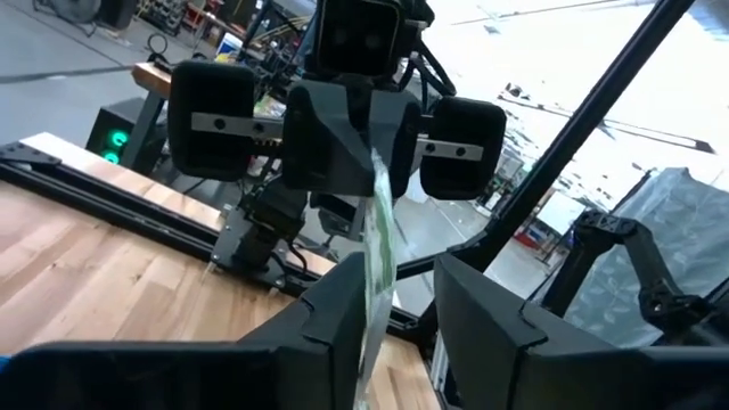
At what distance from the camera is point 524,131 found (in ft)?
14.325

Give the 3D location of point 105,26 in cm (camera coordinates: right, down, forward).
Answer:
(-292.1, -203.3, 407.5)

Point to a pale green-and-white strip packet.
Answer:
(376, 246)

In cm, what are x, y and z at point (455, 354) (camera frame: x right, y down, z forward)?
(2.1, 3.4, 8.6)

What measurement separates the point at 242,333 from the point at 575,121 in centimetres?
61.4

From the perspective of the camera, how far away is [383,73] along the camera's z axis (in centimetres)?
23.0

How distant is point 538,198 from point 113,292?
648 mm

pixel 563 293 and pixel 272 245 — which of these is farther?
pixel 563 293

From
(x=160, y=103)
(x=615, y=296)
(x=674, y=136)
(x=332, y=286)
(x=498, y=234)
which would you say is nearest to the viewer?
(x=332, y=286)

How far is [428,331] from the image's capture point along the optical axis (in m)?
0.714

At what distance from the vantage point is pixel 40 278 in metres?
0.405

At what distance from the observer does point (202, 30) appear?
14.735ft

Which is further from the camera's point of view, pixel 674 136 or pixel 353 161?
pixel 674 136

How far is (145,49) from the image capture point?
4424mm

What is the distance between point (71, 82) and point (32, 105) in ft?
2.298

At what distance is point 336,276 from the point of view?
0.086m

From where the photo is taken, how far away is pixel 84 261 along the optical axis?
45.8cm

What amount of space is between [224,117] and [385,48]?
4.03 inches
